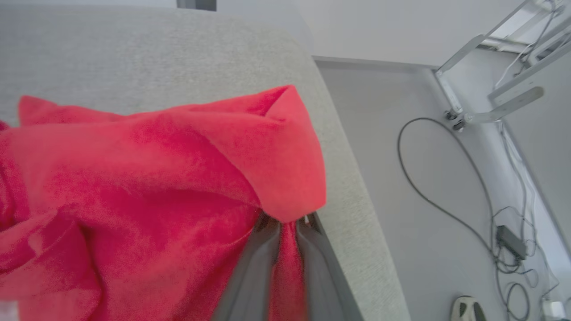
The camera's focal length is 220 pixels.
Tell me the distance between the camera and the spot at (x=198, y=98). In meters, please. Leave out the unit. 0.21
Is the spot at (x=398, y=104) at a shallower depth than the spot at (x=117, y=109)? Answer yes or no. No
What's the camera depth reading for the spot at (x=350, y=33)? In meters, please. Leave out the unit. 0.62
